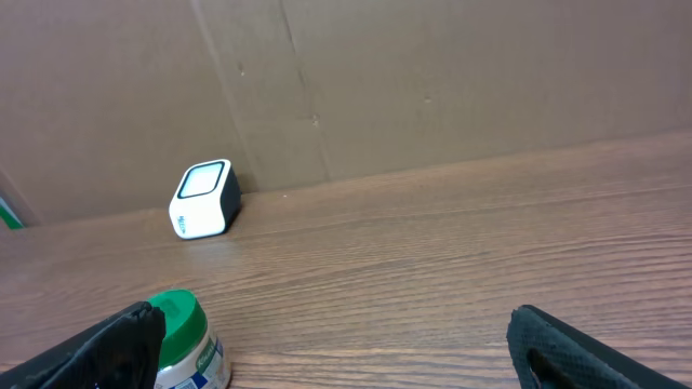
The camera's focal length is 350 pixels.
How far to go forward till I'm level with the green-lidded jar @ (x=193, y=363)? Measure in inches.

4.5

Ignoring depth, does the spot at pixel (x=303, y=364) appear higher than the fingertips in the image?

nope

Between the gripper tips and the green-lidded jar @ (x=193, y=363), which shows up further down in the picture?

the green-lidded jar @ (x=193, y=363)

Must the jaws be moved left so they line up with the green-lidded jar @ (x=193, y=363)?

yep

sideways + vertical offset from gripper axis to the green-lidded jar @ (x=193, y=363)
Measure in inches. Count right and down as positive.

-4.5, 6.2

